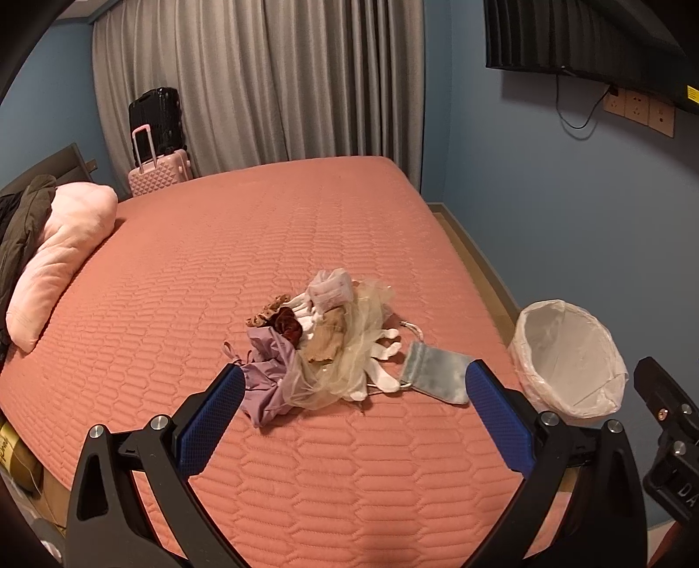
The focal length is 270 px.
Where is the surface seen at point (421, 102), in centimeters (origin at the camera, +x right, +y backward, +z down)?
(42.1, -135.3, -114.1)

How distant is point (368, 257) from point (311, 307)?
0.194 metres

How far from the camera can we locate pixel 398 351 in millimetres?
356

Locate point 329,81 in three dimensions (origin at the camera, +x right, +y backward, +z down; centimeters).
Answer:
(-13.9, -122.0, -118.7)

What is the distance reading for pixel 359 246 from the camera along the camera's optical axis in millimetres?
558

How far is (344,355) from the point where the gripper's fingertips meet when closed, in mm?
200

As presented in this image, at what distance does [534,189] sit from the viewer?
0.793m

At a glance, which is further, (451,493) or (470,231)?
(470,231)

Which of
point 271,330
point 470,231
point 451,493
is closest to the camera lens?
point 451,493

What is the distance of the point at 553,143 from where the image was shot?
619 mm

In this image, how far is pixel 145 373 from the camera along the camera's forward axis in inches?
12.66

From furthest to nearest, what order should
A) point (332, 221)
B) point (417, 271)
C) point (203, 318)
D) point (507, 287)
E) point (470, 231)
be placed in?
point (470, 231), point (507, 287), point (332, 221), point (417, 271), point (203, 318)

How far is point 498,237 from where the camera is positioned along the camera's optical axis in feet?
3.653

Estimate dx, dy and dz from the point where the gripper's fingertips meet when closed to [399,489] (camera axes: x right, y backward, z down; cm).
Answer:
(4.7, -8.8, 17.7)

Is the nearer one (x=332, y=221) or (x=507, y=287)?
(x=332, y=221)

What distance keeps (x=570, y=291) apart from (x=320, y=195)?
2.855 feet

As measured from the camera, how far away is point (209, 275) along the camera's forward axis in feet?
1.657

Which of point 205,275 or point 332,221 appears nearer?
point 205,275

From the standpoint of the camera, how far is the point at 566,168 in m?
0.594

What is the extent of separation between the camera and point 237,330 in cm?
39.1

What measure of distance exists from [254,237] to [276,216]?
0.112 m

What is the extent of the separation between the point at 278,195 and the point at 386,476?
2.683ft

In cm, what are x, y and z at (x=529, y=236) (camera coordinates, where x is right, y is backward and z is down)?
(68.6, -87.3, -19.5)

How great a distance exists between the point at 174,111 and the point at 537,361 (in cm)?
215.4

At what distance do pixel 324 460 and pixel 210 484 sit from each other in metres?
0.143

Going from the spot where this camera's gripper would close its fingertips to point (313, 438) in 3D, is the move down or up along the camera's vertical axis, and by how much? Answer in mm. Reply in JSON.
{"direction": "down", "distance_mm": 137}

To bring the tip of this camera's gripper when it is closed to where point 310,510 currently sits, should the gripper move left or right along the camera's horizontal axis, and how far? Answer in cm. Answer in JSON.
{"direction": "left", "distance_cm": 4.5}
